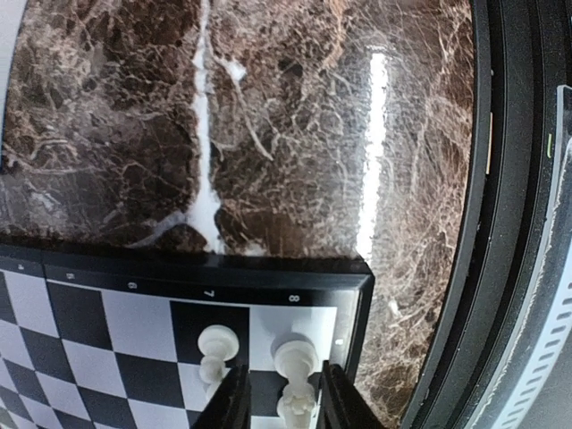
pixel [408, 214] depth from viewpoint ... 12.0 cm
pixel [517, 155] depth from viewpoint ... 11.3 cm
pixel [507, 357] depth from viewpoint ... 13.7 cm
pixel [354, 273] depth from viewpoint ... 11.1 cm
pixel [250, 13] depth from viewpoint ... 10.2 cm
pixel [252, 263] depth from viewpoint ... 11.6 cm
